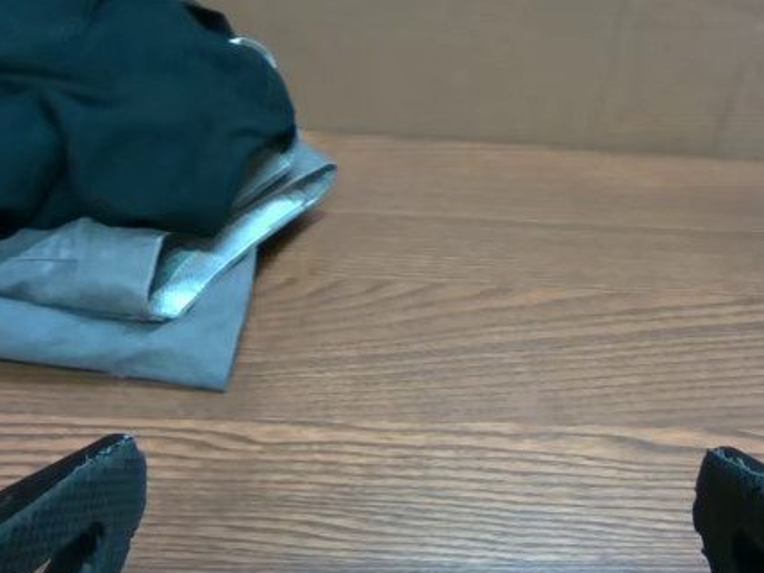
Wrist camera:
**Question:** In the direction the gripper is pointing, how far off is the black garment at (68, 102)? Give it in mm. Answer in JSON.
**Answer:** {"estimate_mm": 237}

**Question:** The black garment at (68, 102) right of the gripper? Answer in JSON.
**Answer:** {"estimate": false}

